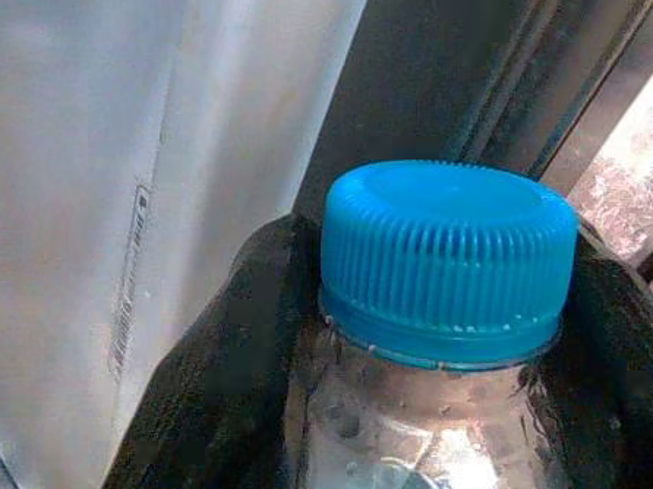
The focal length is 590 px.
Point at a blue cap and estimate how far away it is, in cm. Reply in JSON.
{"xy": [445, 245], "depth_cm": 6.4}
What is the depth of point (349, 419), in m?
0.08
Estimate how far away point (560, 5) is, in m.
0.08
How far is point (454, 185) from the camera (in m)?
0.08
